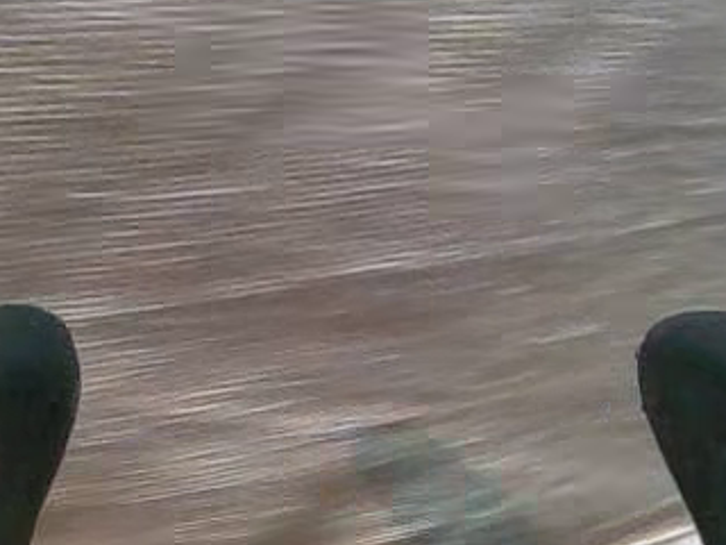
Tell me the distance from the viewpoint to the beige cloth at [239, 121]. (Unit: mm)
Roughly 156 millimeters from the viewpoint.
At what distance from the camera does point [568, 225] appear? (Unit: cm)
The camera is 21.1 centimeters from point [568, 225].
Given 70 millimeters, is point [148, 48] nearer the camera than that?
No
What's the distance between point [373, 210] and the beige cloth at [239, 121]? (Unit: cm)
Estimated: 3.6 centimeters.
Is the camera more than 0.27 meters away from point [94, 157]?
No
